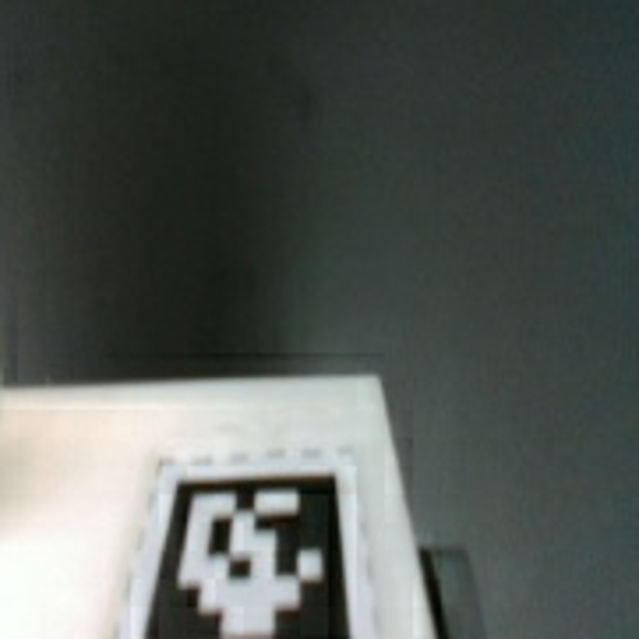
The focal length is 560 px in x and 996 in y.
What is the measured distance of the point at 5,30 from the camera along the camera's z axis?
0.413 feet

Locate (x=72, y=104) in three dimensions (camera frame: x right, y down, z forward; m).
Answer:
(-0.059, -0.029, 0.131)

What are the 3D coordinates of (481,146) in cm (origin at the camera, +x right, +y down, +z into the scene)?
(4.2, -2.5, 14.5)

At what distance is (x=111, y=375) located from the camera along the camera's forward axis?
14.5 centimetres

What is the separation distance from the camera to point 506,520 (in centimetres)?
16.8

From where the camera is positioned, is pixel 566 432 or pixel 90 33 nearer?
pixel 90 33

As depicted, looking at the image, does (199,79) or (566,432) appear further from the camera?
(566,432)

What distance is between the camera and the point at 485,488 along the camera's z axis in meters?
0.165

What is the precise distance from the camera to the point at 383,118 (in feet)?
0.460

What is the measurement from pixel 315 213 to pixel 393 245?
21mm

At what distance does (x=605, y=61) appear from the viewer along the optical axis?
5.69 inches

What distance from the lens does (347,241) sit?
0.145 metres

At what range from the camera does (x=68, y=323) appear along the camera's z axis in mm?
141

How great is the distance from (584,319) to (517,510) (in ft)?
0.120

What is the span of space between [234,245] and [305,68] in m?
0.031

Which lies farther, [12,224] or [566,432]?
[566,432]

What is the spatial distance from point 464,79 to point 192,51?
0.222 feet

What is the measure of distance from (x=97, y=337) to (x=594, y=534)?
5.82 inches

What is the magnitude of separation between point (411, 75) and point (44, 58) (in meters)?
0.088

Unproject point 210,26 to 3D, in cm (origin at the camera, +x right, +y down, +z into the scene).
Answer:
(-2.6, -3.9, 13.1)

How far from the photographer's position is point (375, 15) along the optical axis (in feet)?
0.444
